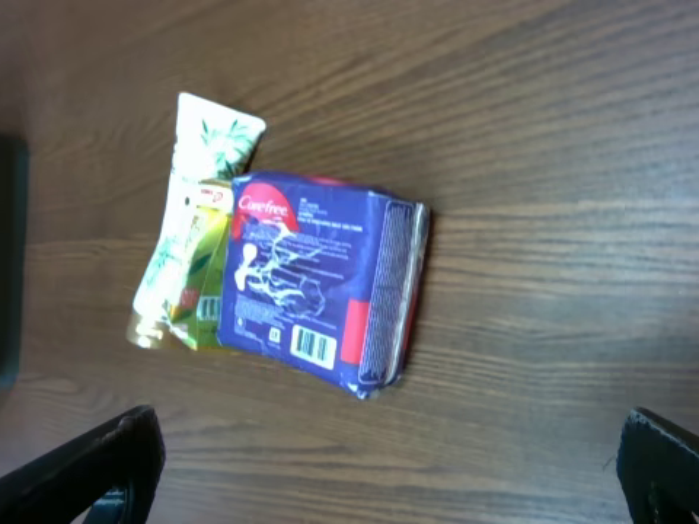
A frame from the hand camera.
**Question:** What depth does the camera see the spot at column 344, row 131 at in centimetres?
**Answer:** 35.2 centimetres, roughly.

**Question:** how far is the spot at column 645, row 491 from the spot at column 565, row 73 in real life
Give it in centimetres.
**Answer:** I'd say 24.6 centimetres.

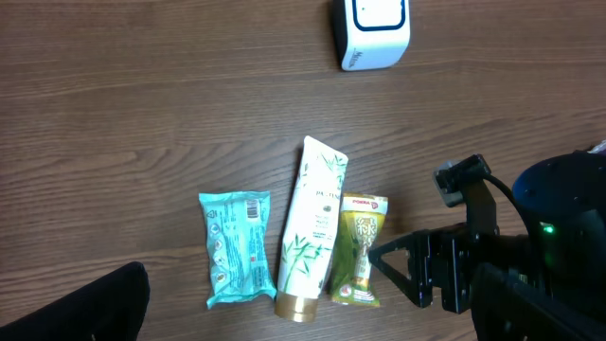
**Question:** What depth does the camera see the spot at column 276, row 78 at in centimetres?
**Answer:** 43.1 centimetres, roughly.

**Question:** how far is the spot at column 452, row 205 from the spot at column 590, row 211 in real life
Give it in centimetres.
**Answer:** I'd say 12.2 centimetres.

